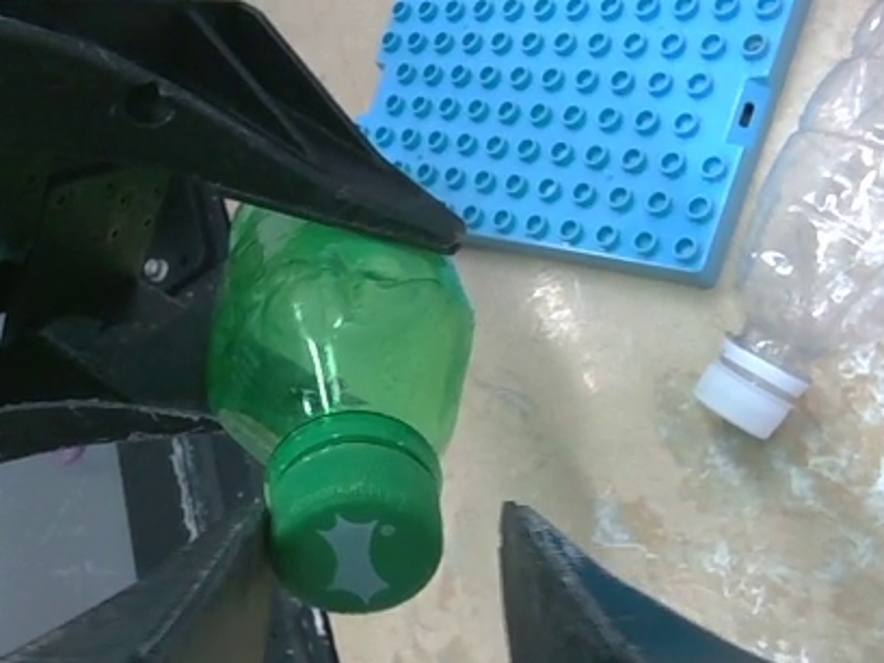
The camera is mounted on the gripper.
Of the green bottle and the green cap at pixel (355, 482), which is physically wider? the green bottle
Which direction in the image, down or up, should the green bottle be moved toward the green cap at pixel (355, 482)? down
